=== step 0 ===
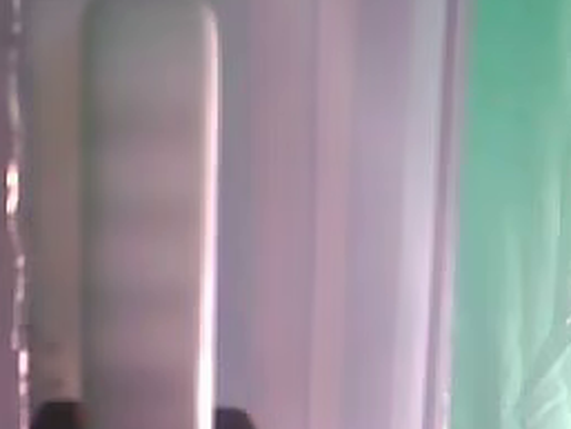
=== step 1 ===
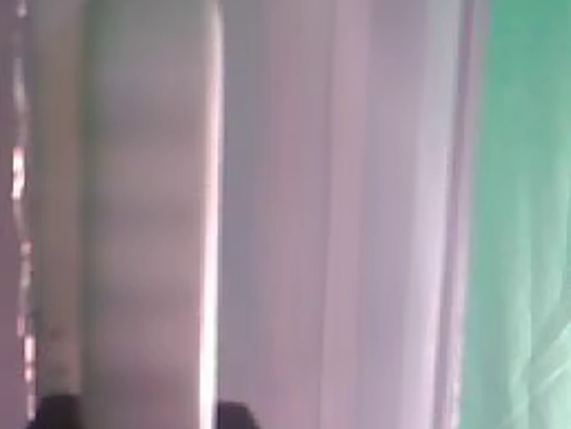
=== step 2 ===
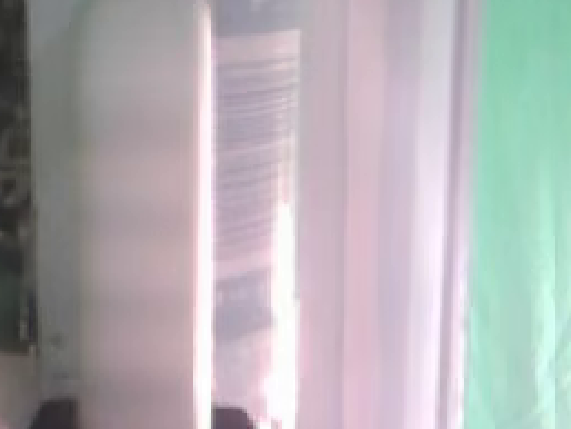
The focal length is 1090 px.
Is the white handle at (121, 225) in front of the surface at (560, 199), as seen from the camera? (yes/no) yes
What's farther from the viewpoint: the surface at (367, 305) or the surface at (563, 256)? Seen from the camera, of the surface at (367, 305) and the surface at (563, 256) the further one is the surface at (563, 256).
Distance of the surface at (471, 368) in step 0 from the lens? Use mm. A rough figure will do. The camera is separated from the surface at (471, 368) in step 0 by 564 mm.
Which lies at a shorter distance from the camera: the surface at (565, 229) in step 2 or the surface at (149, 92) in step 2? Between the surface at (565, 229) in step 2 and the surface at (149, 92) in step 2, the one closer to the camera is the surface at (149, 92) in step 2.
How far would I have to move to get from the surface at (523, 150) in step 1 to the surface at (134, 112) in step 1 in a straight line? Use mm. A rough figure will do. The Euclidean distance from the surface at (523, 150) in step 1 to the surface at (134, 112) in step 1 measures 462 mm.
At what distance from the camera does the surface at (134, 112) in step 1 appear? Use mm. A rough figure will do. From where the picture was taken, the surface at (134, 112) in step 1 is about 95 mm away.
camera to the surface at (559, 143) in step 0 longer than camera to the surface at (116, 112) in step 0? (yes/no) yes
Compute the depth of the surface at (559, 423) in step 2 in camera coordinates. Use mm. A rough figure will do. The camera is separated from the surface at (559, 423) in step 2 by 581 mm.
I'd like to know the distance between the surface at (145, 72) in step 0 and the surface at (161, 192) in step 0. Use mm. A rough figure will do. The distance of the surface at (145, 72) in step 0 from the surface at (161, 192) in step 0 is about 11 mm.
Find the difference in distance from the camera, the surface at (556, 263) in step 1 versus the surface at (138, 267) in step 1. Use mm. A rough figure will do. The surface at (556, 263) in step 1 is farther from the camera than the surface at (138, 267) in step 1 by 461 mm.
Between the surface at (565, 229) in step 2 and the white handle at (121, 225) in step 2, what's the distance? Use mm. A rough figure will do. The distance from the surface at (565, 229) in step 2 to the white handle at (121, 225) in step 2 is 479 mm.
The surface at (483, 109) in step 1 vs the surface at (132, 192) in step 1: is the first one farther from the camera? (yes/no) yes
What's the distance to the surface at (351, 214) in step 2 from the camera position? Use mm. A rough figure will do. The surface at (351, 214) in step 2 appears at a camera distance of 285 mm.
